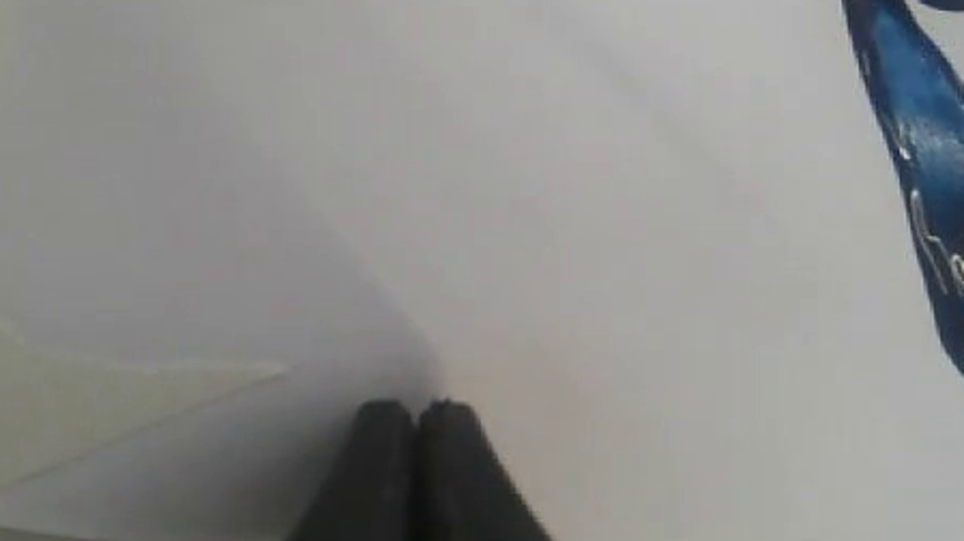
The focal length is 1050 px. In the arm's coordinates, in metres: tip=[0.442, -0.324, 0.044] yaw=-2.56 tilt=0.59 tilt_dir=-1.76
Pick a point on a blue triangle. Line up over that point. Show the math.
Blue triangle: pixel (935, 140)
Spot straight below the gripper: (367, 457)
Offset right in the image ≈ 0.101 m
Offset up in the image ≈ 0.045 m
Image right, in the arm's axes = (cos(yaw), sin(yaw)) = (cos(-2.56), sin(-2.56)) = (-0.836, -0.549)
Image up, in the arm's axes = (-sin(yaw), cos(yaw)) = (0.549, -0.836)
Move = offset right × image right + offset up × image up = 0.101 × (-0.836, -0.549) + 0.045 × (0.549, -0.836) = (-0.060, -0.093) m
Goal = tip + move = (0.442, -0.324) + (-0.060, -0.093) = (0.382, -0.417) m
Distance to move = √((-0.060)² + (-0.093)²) = 0.111 m
Lined up before the move (within 0.02 m)? 0.111 ≥ 0.02, so no
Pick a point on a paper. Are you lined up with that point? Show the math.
Paper: pixel (578, 162)
Spot straight below the gripper: (367, 457)
Offset right in the image ≈ 0.031 m
Offset up in the image ≈ 0.038 m
Image right, in the arm's axes = (cos(yaw), sin(yaw)) = (cos(-2.56), sin(-2.56)) = (-0.836, -0.549)
Image up, in the arm's axes = (-sin(yaw), cos(yaw)) = (0.549, -0.836)
Move = offset right × image right + offset up × image up = 0.031 × (-0.836, -0.549) + 0.038 × (0.549, -0.836) = (-0.005, -0.049) m
Goal = tip + move = (0.442, -0.324) + (-0.005, -0.049) = (0.437, -0.373) m
Distance to move = √((-0.005)² + (-0.049)²) = 0.049 m
Lined up (within 0.02 m)? 0.049 ≥ 0.02, so no
